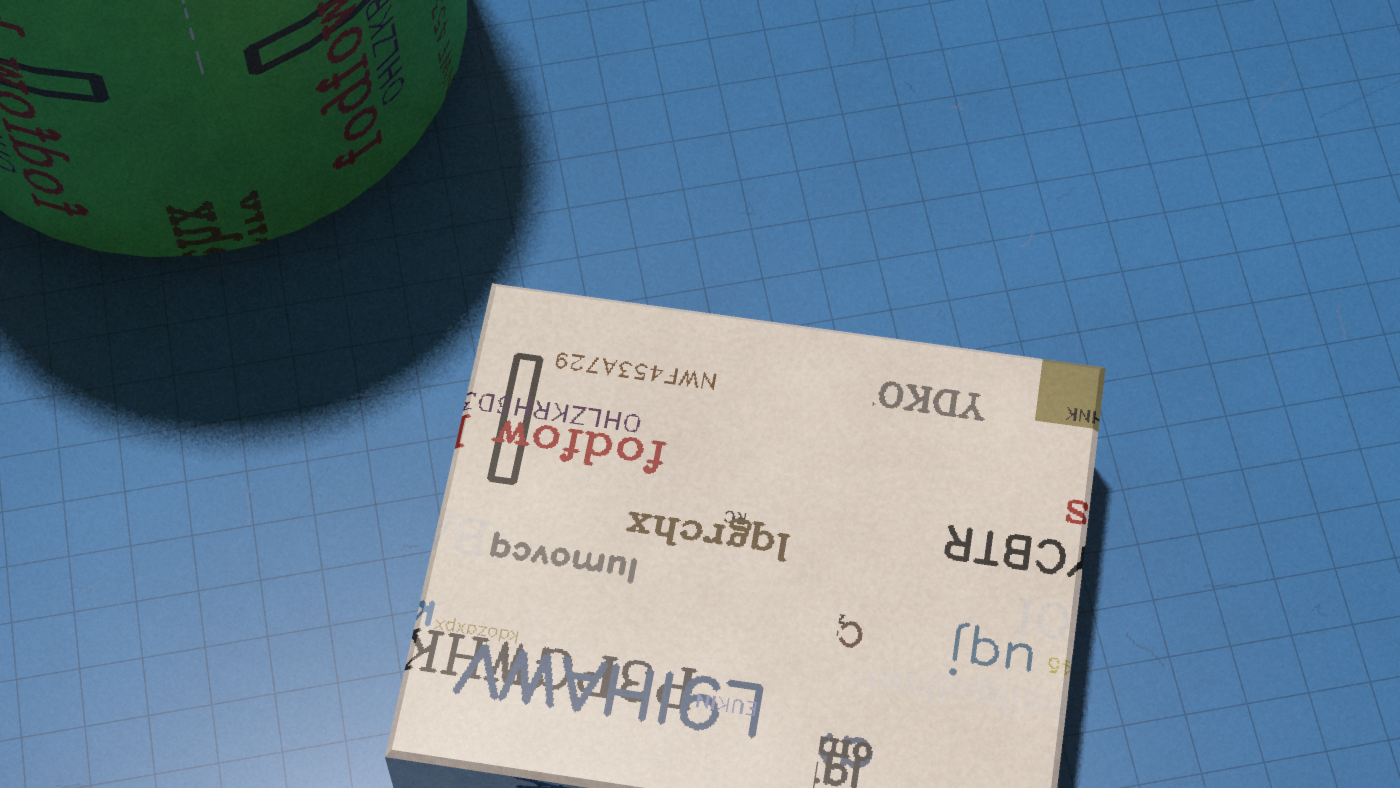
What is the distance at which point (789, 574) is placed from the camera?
39.1cm

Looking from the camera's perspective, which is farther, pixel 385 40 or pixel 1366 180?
pixel 1366 180

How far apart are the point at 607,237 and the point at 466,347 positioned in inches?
1.06

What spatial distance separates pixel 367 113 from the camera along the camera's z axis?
1.408ft

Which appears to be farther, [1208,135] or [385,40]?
[1208,135]

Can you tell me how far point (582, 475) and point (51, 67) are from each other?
0.286 feet

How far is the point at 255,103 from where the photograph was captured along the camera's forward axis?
41.1 cm

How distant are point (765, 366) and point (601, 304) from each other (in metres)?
0.024

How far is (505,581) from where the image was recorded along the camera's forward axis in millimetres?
391

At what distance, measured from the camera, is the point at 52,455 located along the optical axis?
1.412ft

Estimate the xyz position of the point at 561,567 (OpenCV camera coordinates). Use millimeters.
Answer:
(-18, 22, 392)

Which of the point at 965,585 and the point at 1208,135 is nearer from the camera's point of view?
the point at 965,585

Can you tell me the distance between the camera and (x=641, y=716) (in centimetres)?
38.2

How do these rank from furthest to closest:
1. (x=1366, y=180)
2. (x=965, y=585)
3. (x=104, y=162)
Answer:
(x=1366, y=180) → (x=104, y=162) → (x=965, y=585)

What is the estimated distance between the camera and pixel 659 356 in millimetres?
407

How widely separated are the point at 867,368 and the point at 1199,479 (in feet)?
0.178

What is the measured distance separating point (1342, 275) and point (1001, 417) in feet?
0.229

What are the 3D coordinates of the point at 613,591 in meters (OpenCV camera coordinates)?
(-0.011, 0.025, 0.390)

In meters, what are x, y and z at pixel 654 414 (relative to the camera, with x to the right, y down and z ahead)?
(-0.006, 0.003, 0.402)

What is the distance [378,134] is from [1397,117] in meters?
0.151

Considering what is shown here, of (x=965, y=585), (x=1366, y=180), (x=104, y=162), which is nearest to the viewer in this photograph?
(x=965, y=585)

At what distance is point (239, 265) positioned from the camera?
0.445 m

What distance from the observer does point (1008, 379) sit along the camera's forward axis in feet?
1.327
